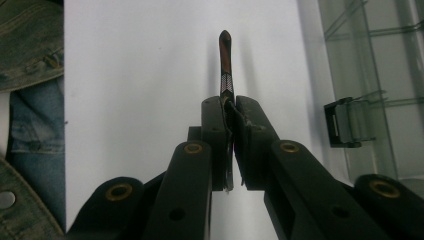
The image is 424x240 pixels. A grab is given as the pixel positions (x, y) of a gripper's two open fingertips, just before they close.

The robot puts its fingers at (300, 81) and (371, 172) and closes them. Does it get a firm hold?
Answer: Yes

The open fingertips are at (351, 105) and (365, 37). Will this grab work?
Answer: No

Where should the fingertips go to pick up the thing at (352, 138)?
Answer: [[326, 160], [347, 90]]

